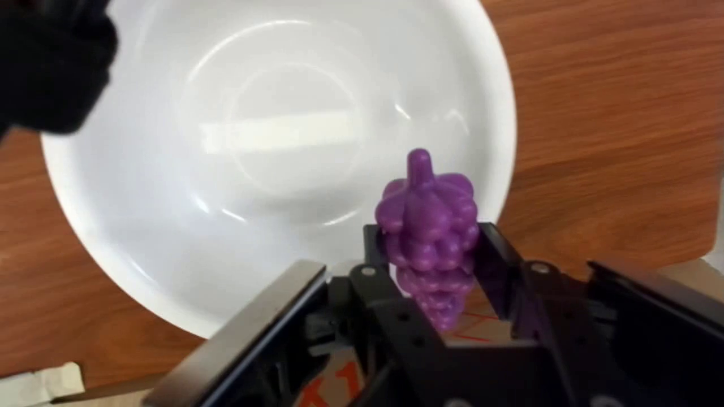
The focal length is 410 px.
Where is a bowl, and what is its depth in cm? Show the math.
Pixel: (502, 112)
Endpoints: (47, 169), (513, 169)
Span in pixels = 513 - 47 = 466 px
True span ≈ 20.7 cm
Depth = focal length × true span / span in pixels = 410 × 20.7 / 466 = 18.2 cm
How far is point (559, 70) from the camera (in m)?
0.254
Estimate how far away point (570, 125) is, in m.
0.265
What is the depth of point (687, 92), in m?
0.265
